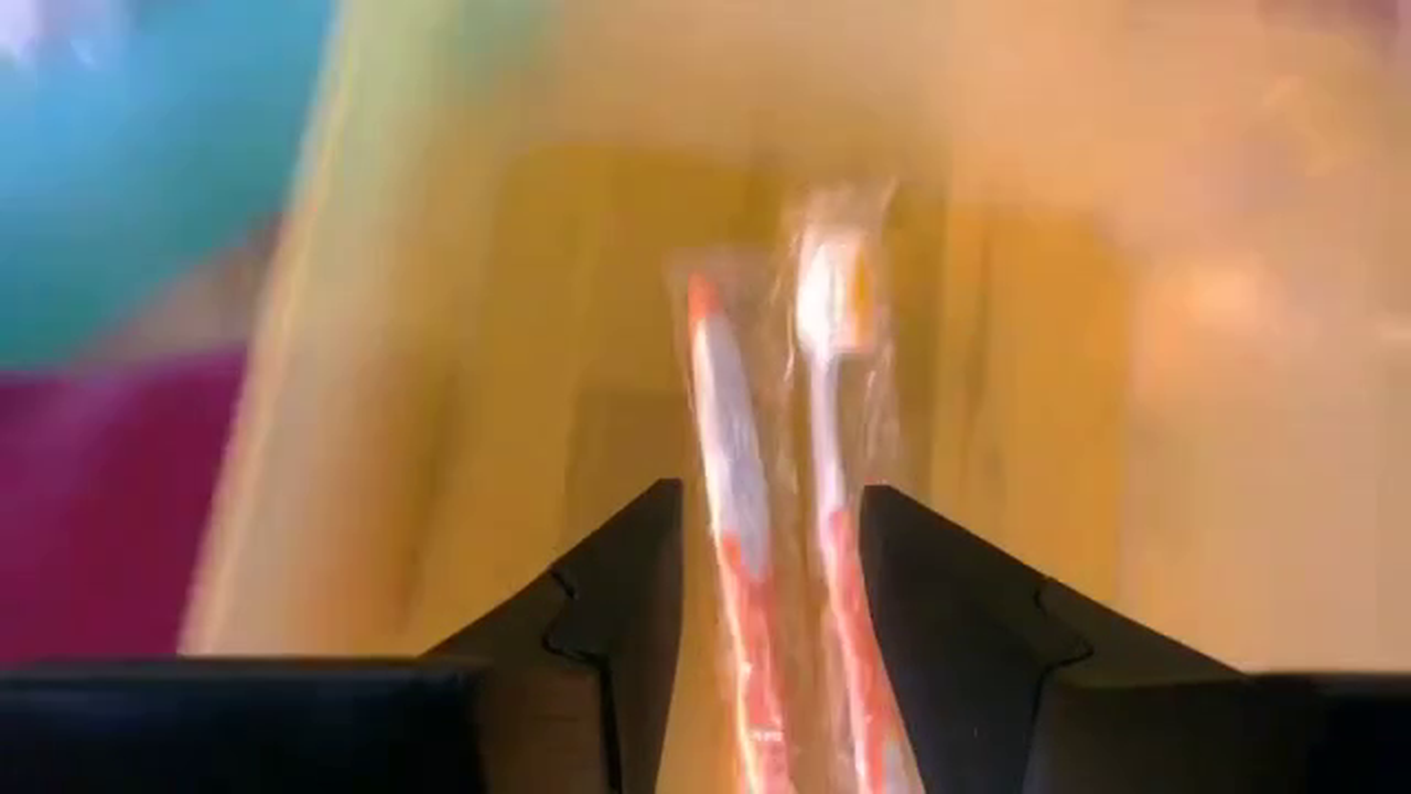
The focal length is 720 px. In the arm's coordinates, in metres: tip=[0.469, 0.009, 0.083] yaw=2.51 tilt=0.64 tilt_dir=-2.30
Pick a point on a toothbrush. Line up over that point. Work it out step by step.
Toothbrush: pixel (737, 492)
Where the gripper would land: (745, 551)
Gap right in the image ≈ -0.001 m
Gap up in the image ≈ 0.012 m
Image right, in the arm's axes = (cos(yaw), sin(yaw)) = (cos(2.51), sin(2.51)) = (-0.807, 0.590)
Image up, in the arm's axes = (-sin(yaw), cos(yaw)) = (-0.590, -0.807)
Move = gap right · image right + gap up · image up = -0.001 · (-0.807, 0.590) + 0.012 · (-0.590, -0.807) = (-0.006, -0.010) m
New position = tip + move = (0.469, 0.009) + (-0.006, -0.010) = (0.463, -0.001) m
Length of the move = √((-0.006)² + (-0.010)²) = 0.012 m
Lined up before the move (within 0.02 m)? 0.012 < 0.02, so yes
